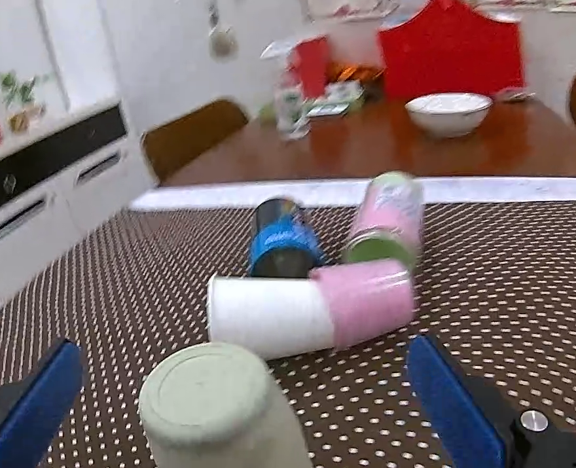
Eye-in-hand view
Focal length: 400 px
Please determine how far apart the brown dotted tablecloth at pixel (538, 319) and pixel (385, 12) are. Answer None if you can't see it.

1.120 metres.

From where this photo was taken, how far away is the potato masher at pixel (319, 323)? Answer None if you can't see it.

None

